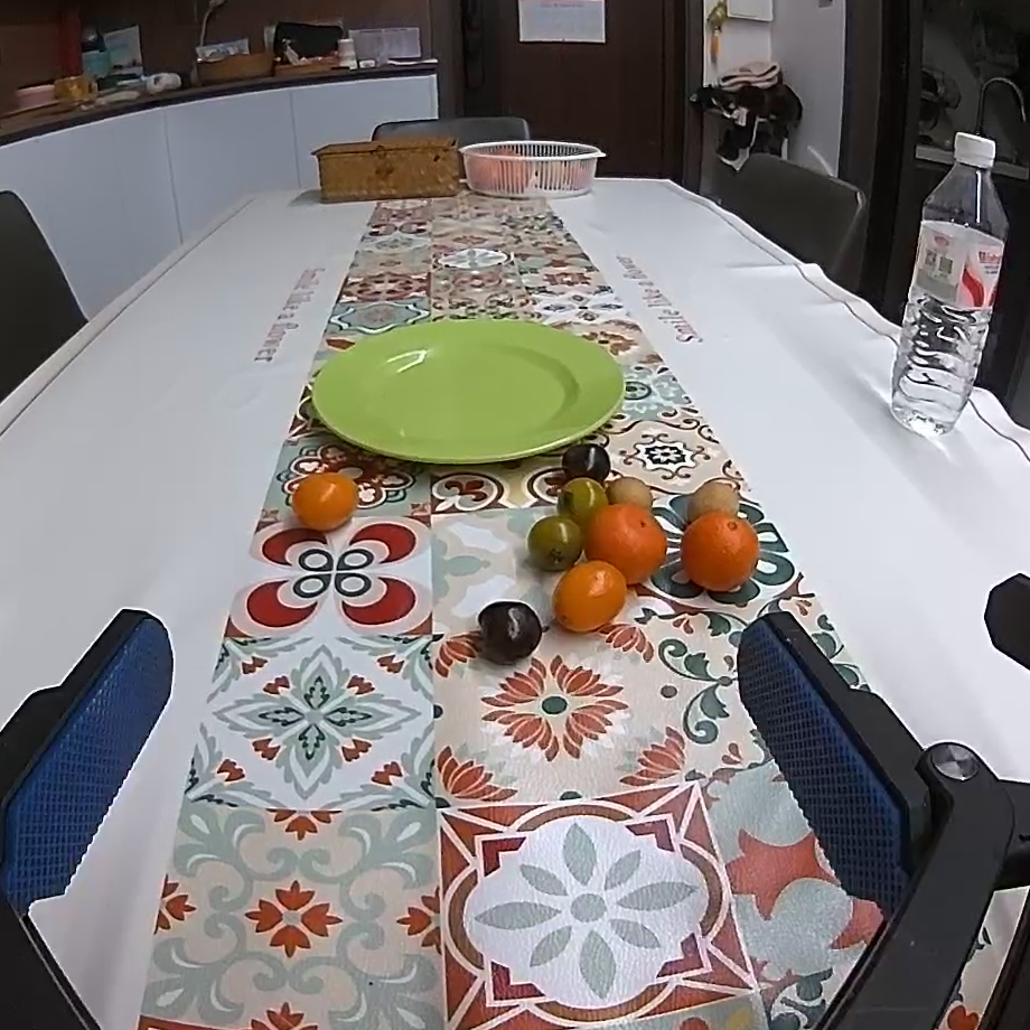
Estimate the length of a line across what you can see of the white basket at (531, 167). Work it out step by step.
True span ≈ 24.5 cm
Edge pixels: (462, 169), (596, 169)
Apparent span = 596 − 462 = 134 px
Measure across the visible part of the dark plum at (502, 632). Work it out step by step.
True span ≈ 3.0 cm
Edge pixels: (478, 635), (545, 629)
Apparent span = √((545 − 478)² + (635 − 629)²) = 67 px
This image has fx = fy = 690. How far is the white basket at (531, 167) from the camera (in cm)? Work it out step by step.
Distance = focal length × true span / apparent span = 690 × 24.5 / 134 = 126.2 cm
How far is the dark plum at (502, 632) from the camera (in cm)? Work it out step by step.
Distance = focal length × true span / apparent span = 690 × 3.0 / 67 = 30.9 cm
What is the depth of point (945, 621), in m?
0.280
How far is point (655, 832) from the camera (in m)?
0.211
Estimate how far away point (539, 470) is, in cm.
42.3
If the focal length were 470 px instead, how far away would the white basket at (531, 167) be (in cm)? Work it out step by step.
Distance = focal length × true span / apparent span = 470 × 24.5 / 134 = 85.9 cm
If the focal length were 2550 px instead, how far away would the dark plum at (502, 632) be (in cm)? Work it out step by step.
Distance = focal length × true span / apparent span = 2550 × 3.0 / 67 = 114.2 cm
